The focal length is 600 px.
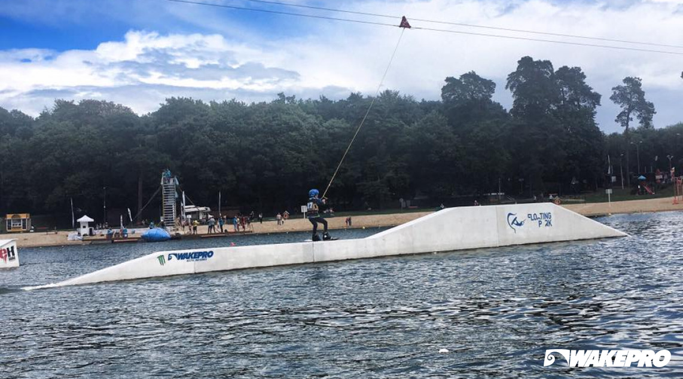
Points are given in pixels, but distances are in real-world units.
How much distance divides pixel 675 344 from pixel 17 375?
1219 centimetres

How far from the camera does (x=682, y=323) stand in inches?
494

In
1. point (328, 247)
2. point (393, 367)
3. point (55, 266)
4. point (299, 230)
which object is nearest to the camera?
point (393, 367)

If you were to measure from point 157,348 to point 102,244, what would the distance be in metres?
57.0

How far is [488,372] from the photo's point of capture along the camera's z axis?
10023mm

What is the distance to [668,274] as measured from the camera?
19.2 meters

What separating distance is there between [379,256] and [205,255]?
800cm

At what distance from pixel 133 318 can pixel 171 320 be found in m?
1.18

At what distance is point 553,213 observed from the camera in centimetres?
3170

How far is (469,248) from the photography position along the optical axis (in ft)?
97.7

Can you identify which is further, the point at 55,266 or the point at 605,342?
the point at 55,266

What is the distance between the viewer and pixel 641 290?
55.0ft

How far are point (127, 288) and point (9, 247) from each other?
21.5 m

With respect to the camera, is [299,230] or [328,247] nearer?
[328,247]

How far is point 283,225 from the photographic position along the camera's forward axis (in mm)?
73188

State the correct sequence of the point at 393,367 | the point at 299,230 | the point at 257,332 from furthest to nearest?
the point at 299,230 → the point at 257,332 → the point at 393,367

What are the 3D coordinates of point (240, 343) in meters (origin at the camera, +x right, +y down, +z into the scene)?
(-2.17, 3.31, 12.98)

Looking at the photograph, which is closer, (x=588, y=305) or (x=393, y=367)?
(x=393, y=367)

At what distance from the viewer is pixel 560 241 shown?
31719mm

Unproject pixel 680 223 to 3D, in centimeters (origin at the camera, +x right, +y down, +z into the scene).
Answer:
(2483, 252, 4425)

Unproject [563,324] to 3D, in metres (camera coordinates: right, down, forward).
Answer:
(4.81, 2.94, 13.10)

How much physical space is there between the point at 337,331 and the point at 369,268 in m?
11.0

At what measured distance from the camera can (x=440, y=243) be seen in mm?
29266
